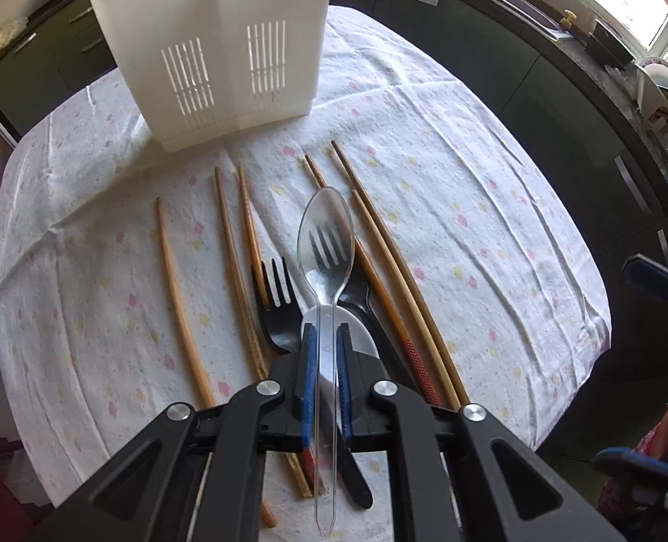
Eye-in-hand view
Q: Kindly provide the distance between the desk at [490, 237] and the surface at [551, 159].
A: approx. 0.469 m
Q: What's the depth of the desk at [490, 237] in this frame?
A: approx. 0.207 m
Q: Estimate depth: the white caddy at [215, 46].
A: approx. 0.124 m
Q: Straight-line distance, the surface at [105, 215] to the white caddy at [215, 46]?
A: approx. 0.153 m
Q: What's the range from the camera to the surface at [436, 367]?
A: approx. 0.167 m
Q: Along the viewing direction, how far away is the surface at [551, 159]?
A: approx. 0.451 m
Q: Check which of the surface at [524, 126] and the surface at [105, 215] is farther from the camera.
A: the surface at [524, 126]
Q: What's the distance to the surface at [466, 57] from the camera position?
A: approx. 0.441 m
